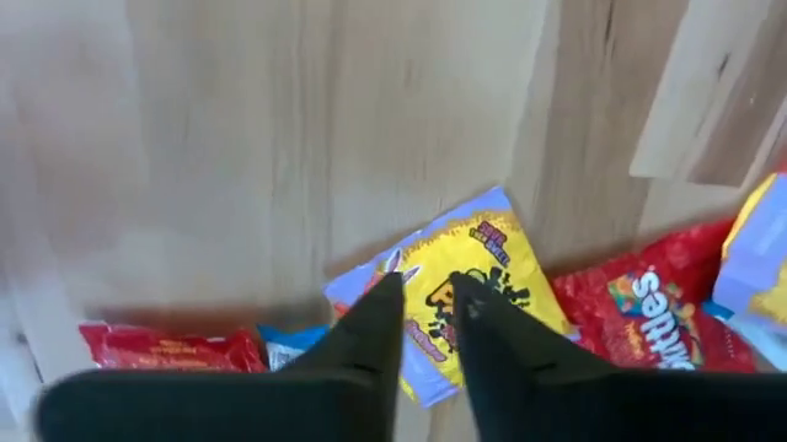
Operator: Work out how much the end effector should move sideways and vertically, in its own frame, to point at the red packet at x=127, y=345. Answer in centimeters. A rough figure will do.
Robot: 13 centimeters left, 5 centimeters down
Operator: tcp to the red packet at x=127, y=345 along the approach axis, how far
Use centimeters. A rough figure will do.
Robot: 5 centimeters
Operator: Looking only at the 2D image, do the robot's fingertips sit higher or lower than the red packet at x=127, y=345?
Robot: higher
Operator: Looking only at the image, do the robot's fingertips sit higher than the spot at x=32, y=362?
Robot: yes
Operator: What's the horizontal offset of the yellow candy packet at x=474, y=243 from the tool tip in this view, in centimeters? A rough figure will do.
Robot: 2 centimeters right
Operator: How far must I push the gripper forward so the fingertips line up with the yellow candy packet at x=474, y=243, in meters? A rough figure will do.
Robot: 0.05 meters
